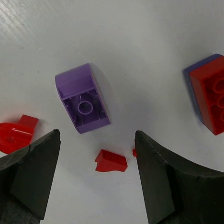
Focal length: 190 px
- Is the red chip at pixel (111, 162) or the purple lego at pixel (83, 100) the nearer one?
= purple lego
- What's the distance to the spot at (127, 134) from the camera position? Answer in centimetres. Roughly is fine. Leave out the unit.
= 21
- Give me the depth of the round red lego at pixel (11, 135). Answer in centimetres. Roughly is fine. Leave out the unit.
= 17
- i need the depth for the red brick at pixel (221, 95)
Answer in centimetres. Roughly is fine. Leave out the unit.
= 16
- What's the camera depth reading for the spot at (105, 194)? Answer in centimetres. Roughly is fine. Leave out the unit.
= 25
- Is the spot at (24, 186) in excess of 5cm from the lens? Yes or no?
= Yes
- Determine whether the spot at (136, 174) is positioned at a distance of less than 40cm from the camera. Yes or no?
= Yes
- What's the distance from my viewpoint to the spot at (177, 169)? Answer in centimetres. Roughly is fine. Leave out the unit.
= 7
